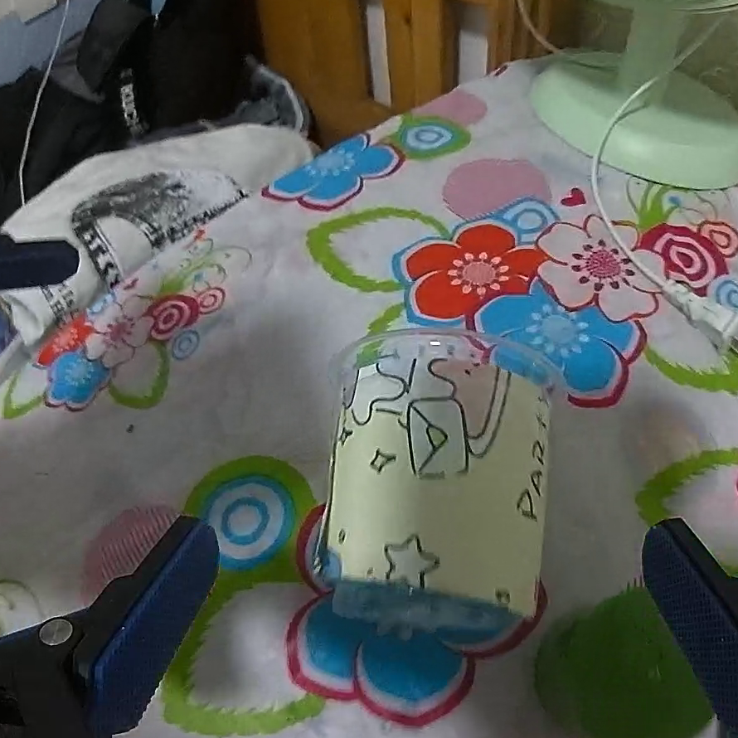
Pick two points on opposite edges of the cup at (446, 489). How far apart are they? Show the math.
True size ≈ 5.9 cm
Edge pixels: (330, 471), (546, 506)
Apparent size = √((546 − 330)² + (506 − 471)²) = 219 px
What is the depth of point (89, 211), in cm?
37.7
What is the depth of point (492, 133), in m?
0.305
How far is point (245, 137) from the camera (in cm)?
51.0
